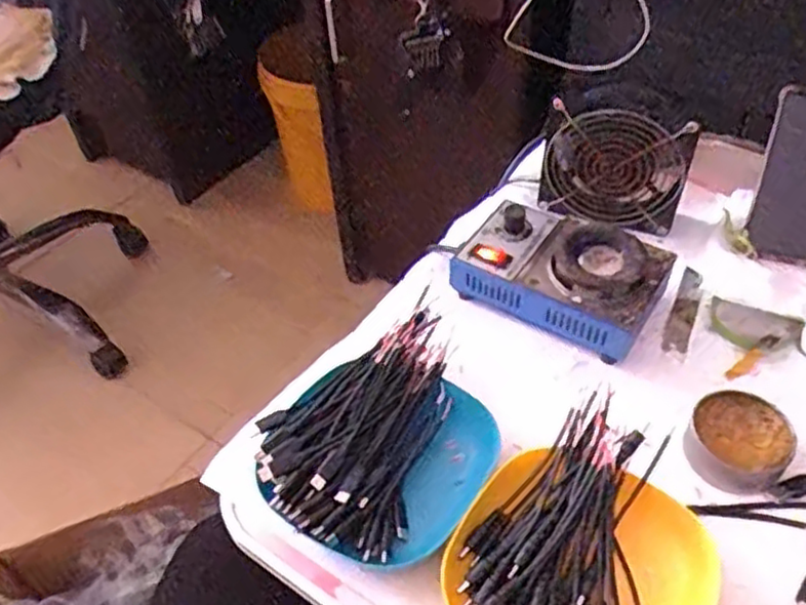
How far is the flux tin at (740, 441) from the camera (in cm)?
48.0
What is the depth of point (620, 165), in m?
0.602
